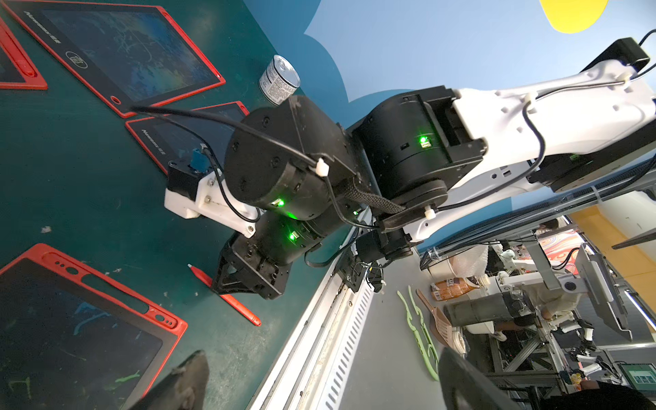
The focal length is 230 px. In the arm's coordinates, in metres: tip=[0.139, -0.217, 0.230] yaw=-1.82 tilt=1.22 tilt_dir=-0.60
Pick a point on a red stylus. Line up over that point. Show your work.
Red stylus: at (201, 275)
Going straight down, the gripper lands at: (172, 376)
Gap right in the image: about -0.001 m
Gap up in the image: about 0.098 m
Image right, in the arm's axes = (cos(yaw), sin(yaw)) = (cos(-1.82), sin(-1.82)) = (-0.247, -0.969)
Image up, in the arm's axes = (-sin(yaw), cos(yaw)) = (0.969, -0.247)
Move = gap right * image right + gap up * image up = -0.001 * (-0.247, -0.969) + 0.098 * (0.969, -0.247) = (0.095, -0.023) m
Target = tip + move = (0.139, -0.217) + (0.095, -0.023) = (0.234, -0.240) m
Length of the move = sqrt(0.095^2 + (-0.023)^2) = 0.098 m
Lined up already (within 0.02 m)? 0.098 >= 0.02, so no
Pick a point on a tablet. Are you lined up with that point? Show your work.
Tablet: at (124, 47)
Going straight down, the gripper lands at: (172, 376)
Gap right in the image: about -0.184 m
Gap up in the image: about 0.356 m
Image right, in the arm's axes = (cos(yaw), sin(yaw)) = (cos(-1.82), sin(-1.82)) = (-0.247, -0.969)
Image up, in the arm's axes = (-sin(yaw), cos(yaw)) = (0.969, -0.247)
Move = gap right * image right + gap up * image up = -0.184 * (-0.247, -0.969) + 0.356 * (0.969, -0.247) = (0.390, 0.090) m
Target = tip + move = (0.139, -0.217) + (0.390, 0.090) = (0.529, -0.127) m
Length of the move = sqrt(0.390^2 + 0.090^2) = 0.400 m
Lined up (within 0.02 m)? 0.400 >= 0.02, so no
